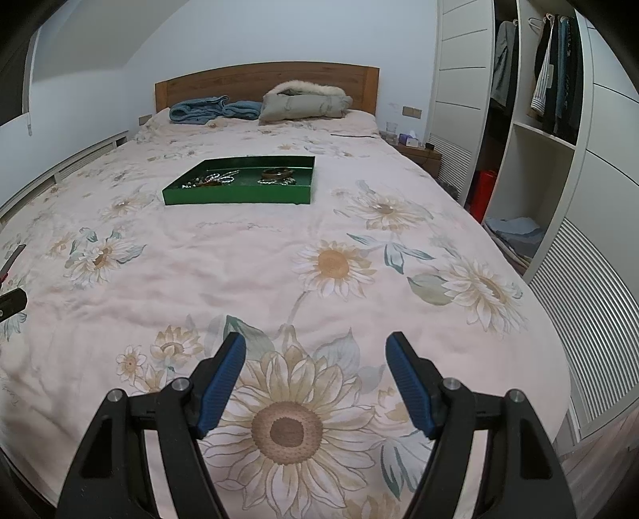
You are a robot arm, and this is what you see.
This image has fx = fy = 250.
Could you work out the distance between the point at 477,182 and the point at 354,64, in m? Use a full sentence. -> distance from the point at 477,182 to the point at 354,64 is roughly 1.224 m
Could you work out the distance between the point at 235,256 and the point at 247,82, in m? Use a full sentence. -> distance from the point at 235,256 to the point at 247,82 is roughly 1.837 m
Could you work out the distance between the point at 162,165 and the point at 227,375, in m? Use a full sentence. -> distance from the point at 162,165 to the point at 227,375 is roughly 0.846 m
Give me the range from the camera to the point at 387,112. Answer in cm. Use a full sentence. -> The distance from the camera to the point at 387,112 is 159.4 cm.
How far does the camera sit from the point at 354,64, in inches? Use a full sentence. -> Measured from the camera, the point at 354,64 is 52.7 in away.
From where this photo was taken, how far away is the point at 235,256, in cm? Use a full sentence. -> The point at 235,256 appears at a camera distance of 29.5 cm.
